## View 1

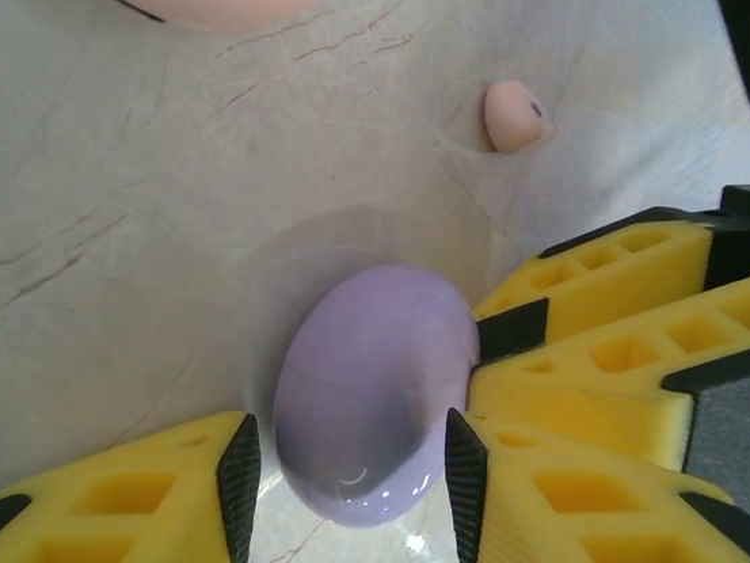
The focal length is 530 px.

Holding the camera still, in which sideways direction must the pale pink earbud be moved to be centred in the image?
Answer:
Left
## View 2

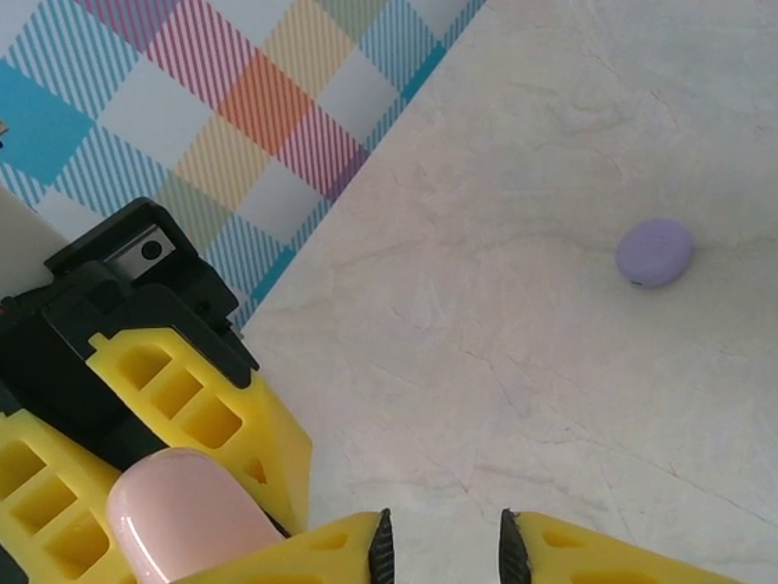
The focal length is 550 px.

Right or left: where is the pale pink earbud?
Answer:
Left
